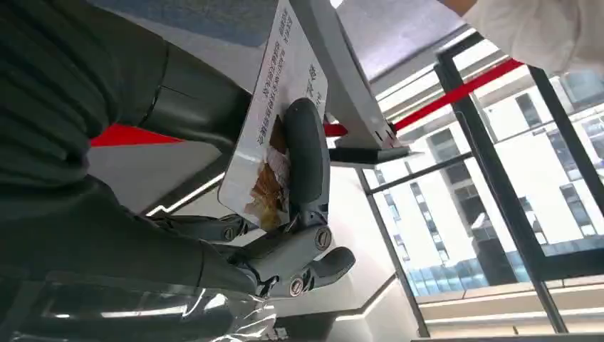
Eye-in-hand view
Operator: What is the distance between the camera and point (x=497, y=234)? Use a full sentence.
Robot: Point (x=497, y=234) lies at roughly 2877 mm from the camera.
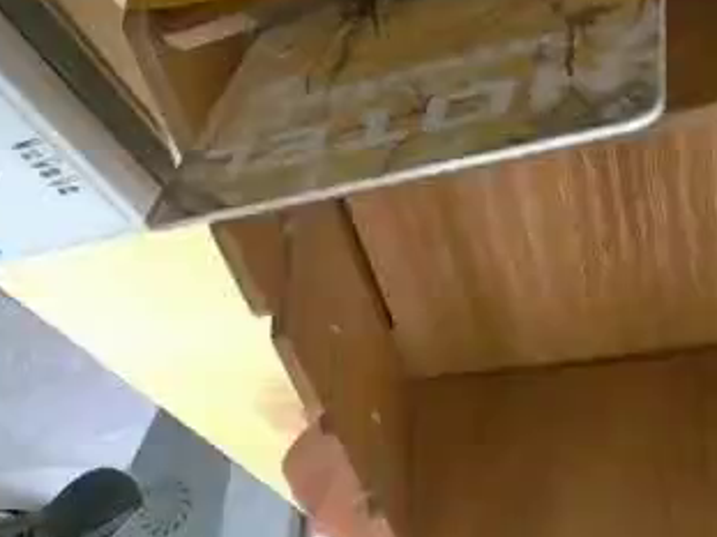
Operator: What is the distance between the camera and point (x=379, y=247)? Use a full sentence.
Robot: Point (x=379, y=247) lies at roughly 232 mm from the camera.
